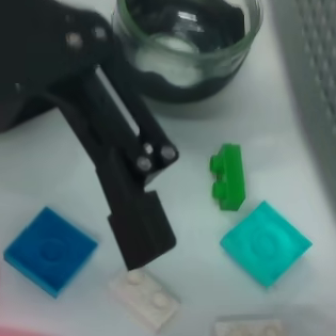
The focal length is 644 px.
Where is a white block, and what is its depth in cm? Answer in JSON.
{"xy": [143, 299], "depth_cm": 30.5}
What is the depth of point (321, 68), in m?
0.327
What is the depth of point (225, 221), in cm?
33.1
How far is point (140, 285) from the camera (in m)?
0.307
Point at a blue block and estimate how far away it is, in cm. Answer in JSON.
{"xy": [50, 250], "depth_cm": 30.0}
